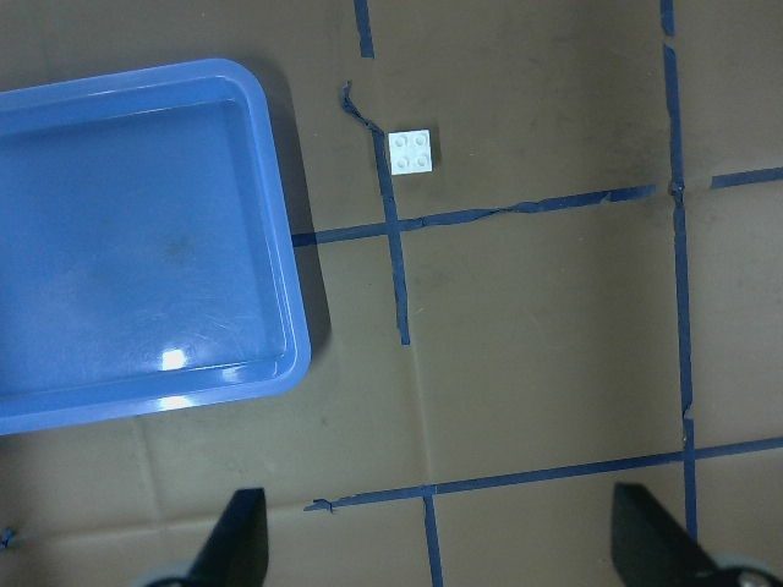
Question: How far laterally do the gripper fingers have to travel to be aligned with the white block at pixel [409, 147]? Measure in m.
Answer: 0.003 meters to the left

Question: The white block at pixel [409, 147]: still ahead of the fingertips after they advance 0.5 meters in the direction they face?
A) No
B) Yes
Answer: A

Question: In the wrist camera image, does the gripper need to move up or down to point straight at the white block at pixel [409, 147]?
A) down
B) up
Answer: B

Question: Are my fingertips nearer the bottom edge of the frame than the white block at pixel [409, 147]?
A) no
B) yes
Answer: B

